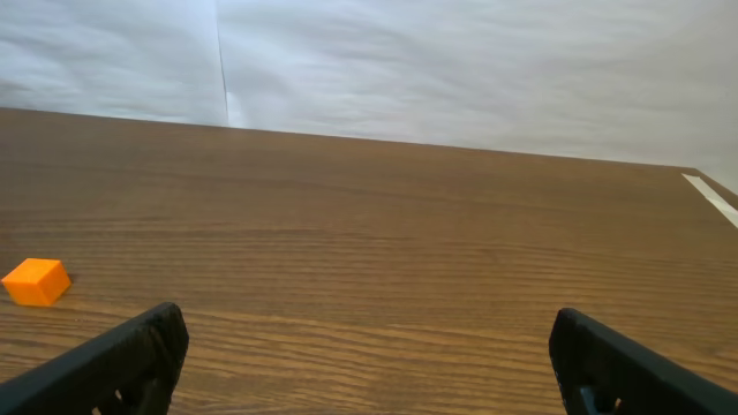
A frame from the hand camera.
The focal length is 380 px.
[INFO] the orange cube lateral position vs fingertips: Left 25.5 cm.
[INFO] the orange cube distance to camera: 28.5 cm.
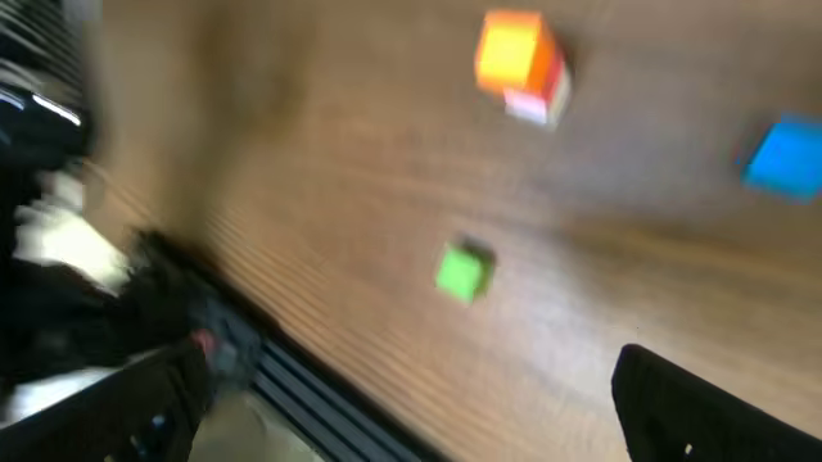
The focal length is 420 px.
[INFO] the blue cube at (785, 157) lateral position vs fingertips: Right 16.1 cm.
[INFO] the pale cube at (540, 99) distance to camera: 21.7 cm.
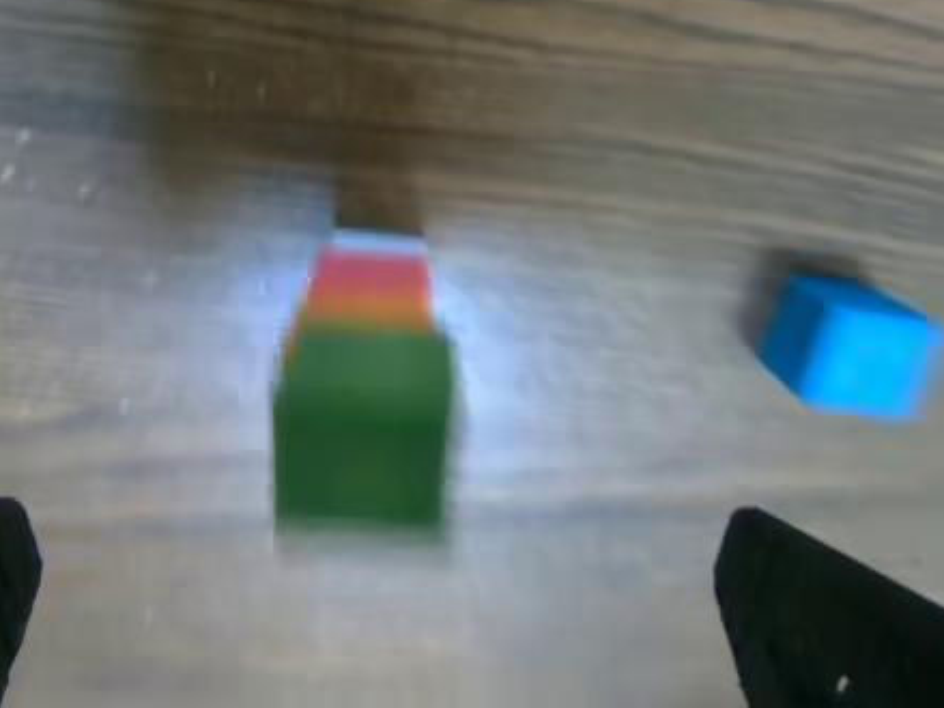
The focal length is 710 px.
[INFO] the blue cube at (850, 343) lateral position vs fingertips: Right 11.5 cm.
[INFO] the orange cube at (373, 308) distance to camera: 13.1 cm.
